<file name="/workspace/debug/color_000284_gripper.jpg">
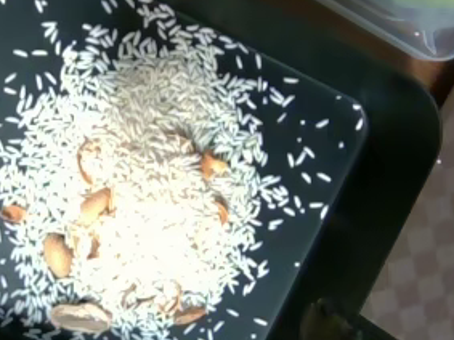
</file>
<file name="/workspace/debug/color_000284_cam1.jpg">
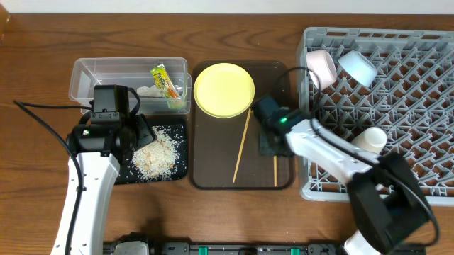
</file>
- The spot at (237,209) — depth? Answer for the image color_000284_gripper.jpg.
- 250 mm
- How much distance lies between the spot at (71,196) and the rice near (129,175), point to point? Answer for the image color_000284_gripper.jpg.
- 28 mm
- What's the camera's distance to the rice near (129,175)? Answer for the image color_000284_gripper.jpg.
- 233 mm
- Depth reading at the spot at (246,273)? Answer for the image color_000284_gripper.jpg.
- 257 mm
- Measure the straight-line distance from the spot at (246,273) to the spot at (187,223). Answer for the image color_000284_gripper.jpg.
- 39 mm
